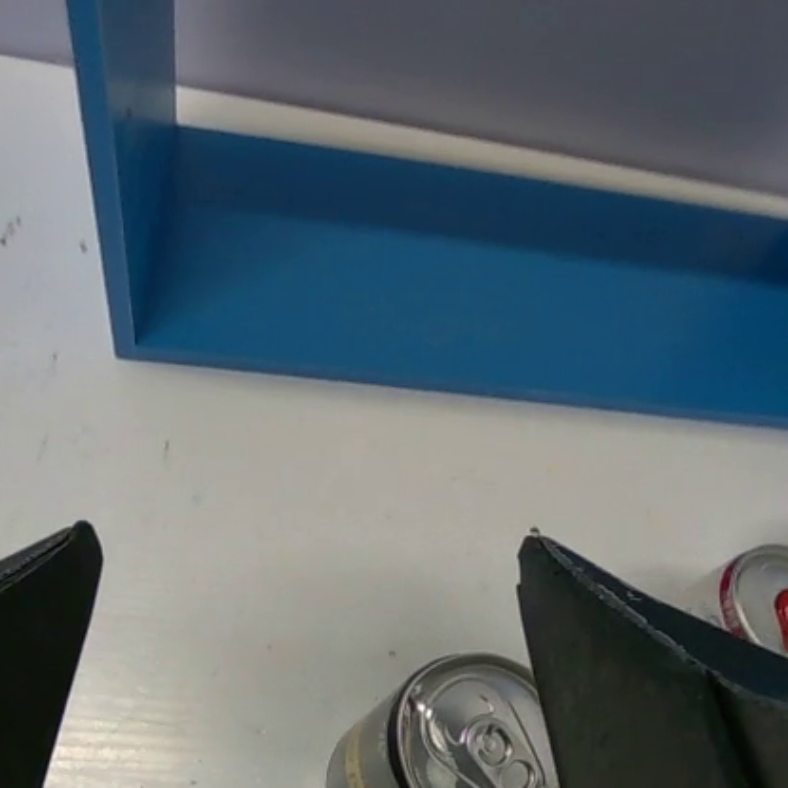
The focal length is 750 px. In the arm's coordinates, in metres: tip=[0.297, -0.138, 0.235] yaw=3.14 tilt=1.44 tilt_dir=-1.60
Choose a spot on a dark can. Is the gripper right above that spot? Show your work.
Dark can: pixel (445, 769)
Going straight down, the gripper lands at: (223, 752)
Offset right in the picture ≈ 0.054 m
Offset up in the picture ≈ -0.028 m
Picture right, in the arm's axes = (cos(yaw), sin(yaw)) = (cos(3.14), sin(3.14)) = (-1.000, 0.002)
Picture up, in the arm's axes = (-sin(yaw), cos(yaw)) = (-0.002, -1.000)
Move = offset right × picture right + offset up × picture up = 0.054 × (-1.000, 0.002) + (-0.028) × (-0.002, -1.000) = (-0.054, 0.028) m
Target = tip + move = (0.297, -0.138) + (-0.054, 0.028) = (0.243, -0.110) m
Distance to move = √((-0.054)² + 0.028²) = 0.061 m
Lined up (within 0.02 m)? 0.061 ≥ 0.02, so no
